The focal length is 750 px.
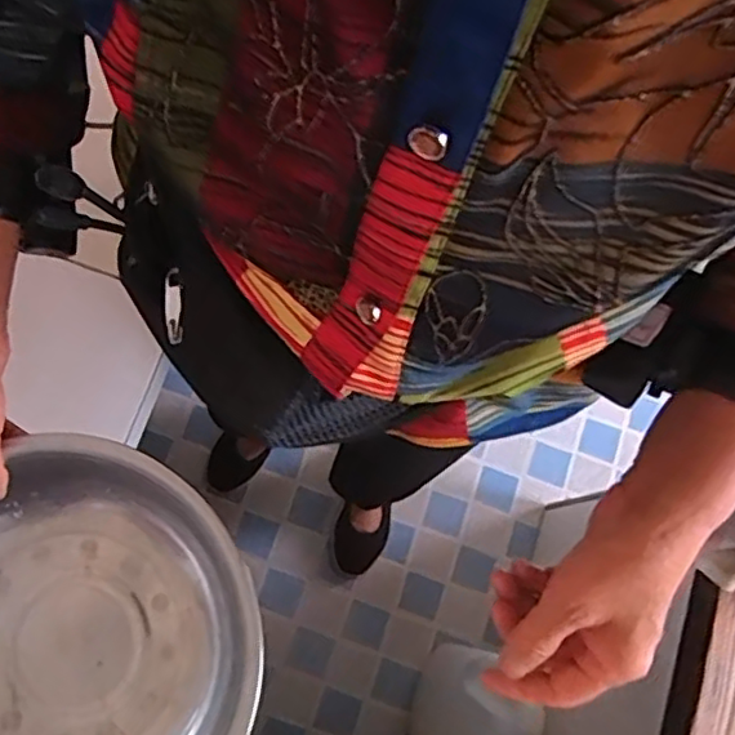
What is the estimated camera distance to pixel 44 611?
0.466m

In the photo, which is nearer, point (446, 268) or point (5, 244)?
point (446, 268)

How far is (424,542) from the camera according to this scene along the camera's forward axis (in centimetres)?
130.5

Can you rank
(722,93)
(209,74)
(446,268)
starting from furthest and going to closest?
(446,268) → (209,74) → (722,93)

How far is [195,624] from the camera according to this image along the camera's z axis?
0.469 m

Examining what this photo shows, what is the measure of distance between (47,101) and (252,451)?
875mm

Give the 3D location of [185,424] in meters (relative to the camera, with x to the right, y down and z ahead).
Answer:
(-0.322, 0.101, 1.266)

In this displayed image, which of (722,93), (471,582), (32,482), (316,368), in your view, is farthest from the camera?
(471,582)

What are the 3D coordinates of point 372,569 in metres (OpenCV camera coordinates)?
(0.002, 0.343, 1.259)

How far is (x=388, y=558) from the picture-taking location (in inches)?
50.26

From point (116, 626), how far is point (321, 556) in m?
0.802

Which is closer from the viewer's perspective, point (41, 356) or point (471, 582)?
point (41, 356)

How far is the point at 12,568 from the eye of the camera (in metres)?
0.465

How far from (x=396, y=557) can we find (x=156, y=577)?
846 mm

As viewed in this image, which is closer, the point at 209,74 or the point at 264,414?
the point at 209,74

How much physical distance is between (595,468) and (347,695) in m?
0.579

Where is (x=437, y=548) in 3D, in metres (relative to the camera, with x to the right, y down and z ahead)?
(0.113, 0.316, 1.308)

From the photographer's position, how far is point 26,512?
1.528ft

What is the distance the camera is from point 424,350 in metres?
0.320

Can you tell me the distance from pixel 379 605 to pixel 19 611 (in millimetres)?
861

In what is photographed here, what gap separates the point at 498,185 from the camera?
0.847 feet

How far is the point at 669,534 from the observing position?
0.361 metres

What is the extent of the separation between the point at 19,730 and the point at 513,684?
1.008 feet
